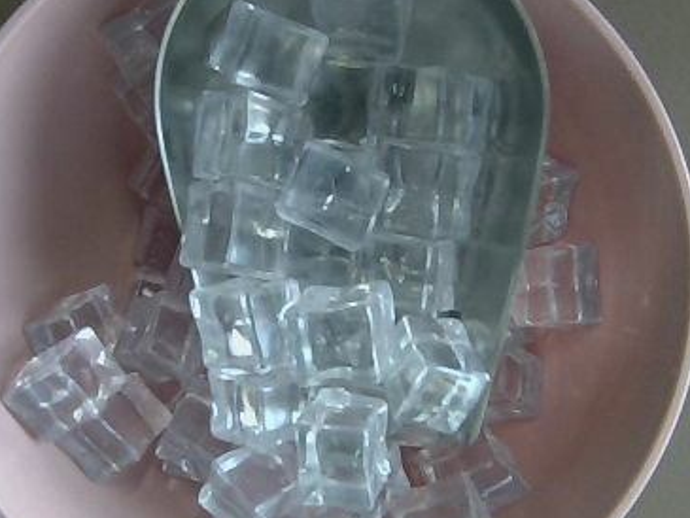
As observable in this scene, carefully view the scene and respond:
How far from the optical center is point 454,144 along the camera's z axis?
0.751ft

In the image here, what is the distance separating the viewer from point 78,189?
276 millimetres

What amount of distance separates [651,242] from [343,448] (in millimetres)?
100

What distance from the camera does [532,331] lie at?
28.1cm

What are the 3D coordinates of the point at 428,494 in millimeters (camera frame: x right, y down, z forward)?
(23, 66, 246)

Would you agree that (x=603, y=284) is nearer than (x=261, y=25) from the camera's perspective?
No

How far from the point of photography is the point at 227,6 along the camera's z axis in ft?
0.73

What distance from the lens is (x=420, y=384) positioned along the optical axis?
0.738 feet

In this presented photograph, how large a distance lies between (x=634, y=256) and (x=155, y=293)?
0.14m

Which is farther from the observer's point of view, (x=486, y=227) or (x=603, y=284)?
(x=603, y=284)

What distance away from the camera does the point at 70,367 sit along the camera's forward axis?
0.802 ft

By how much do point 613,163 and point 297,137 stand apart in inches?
3.51

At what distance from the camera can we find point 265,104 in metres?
0.23

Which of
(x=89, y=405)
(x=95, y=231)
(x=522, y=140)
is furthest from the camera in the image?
(x=95, y=231)

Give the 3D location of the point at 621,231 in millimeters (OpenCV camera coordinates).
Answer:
(78, -8, 253)

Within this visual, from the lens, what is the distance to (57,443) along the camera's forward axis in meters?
0.25

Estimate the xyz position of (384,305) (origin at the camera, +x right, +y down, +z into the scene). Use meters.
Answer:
(0.010, 0.012, 0.224)

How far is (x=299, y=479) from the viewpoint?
9.18 inches

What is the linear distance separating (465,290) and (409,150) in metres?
0.04

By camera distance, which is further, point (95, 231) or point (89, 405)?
point (95, 231)

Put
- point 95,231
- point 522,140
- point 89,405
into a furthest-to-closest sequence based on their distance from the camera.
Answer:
point 95,231, point 89,405, point 522,140

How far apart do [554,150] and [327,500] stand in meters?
0.12

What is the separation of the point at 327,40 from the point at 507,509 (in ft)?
0.47
